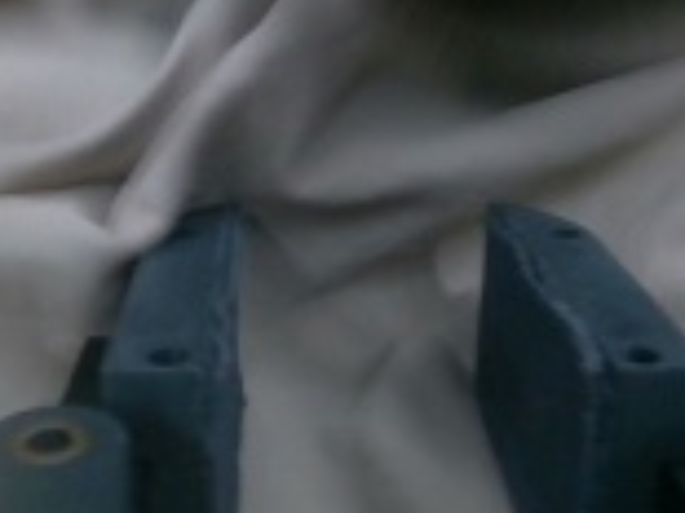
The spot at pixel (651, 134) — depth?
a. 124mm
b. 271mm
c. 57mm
a
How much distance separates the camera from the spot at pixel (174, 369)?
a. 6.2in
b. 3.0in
b
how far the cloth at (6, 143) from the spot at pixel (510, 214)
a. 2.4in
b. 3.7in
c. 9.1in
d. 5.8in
a
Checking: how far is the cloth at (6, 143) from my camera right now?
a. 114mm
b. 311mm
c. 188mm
a
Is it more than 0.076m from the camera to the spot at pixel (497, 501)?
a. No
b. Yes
b
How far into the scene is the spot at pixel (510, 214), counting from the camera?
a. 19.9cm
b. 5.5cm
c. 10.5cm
c
